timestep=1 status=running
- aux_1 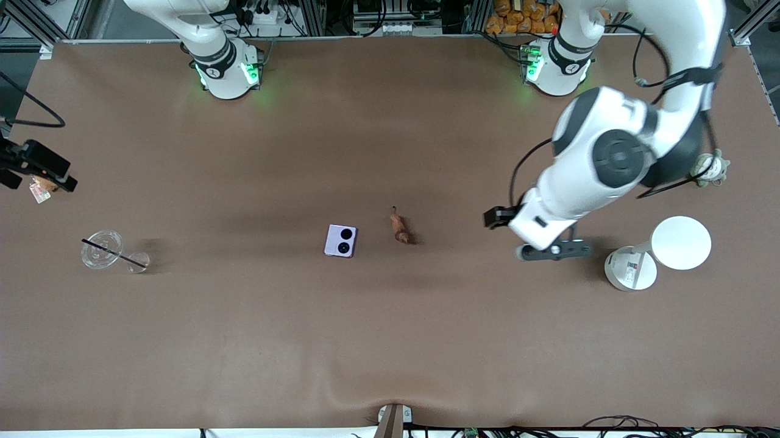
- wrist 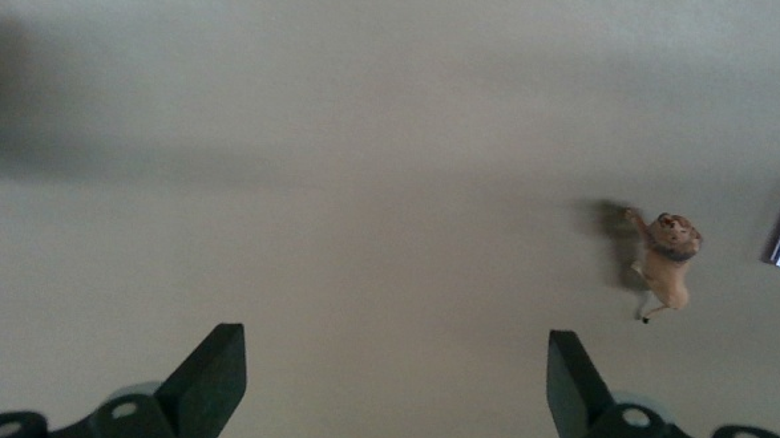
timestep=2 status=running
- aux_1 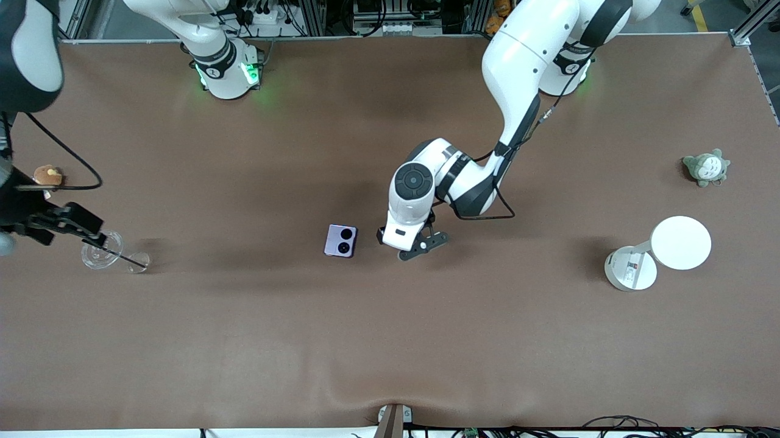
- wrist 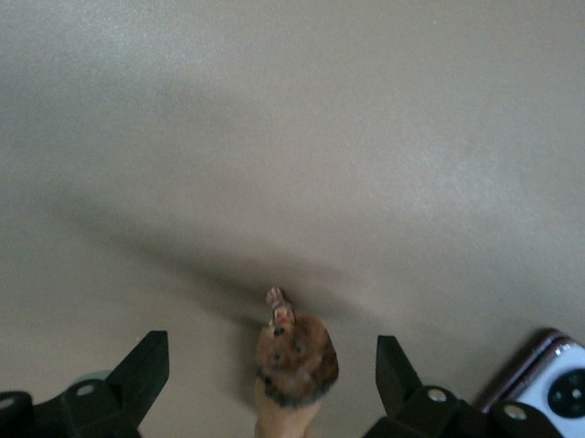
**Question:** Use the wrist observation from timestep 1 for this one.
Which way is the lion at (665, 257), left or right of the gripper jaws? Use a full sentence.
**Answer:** Horizontally, the lion at (665, 257) is offset from the gripper to the right.

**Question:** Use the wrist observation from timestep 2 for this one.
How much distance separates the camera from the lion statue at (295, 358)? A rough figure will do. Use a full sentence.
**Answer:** The depth of the lion statue at (295, 358) is 13 cm.

